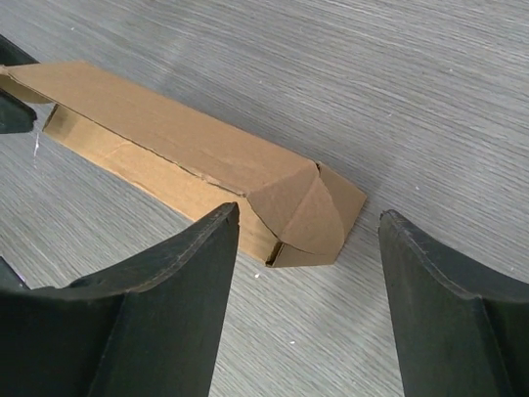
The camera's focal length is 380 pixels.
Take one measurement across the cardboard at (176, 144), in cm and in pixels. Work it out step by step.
Actual span ≈ 4.7 cm
Edge pixels: (152, 194), (194, 110)
Apparent span = sqrt((194 - 152)^2 + (194 - 110)^2) = 94 px
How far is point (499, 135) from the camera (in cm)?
23.3
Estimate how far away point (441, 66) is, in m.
0.255
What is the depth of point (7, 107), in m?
0.195
